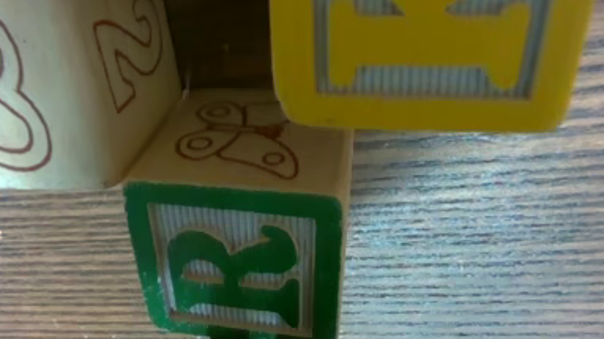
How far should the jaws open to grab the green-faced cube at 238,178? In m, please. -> ~0.030 meters
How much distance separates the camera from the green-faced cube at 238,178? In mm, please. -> ~67 millimeters
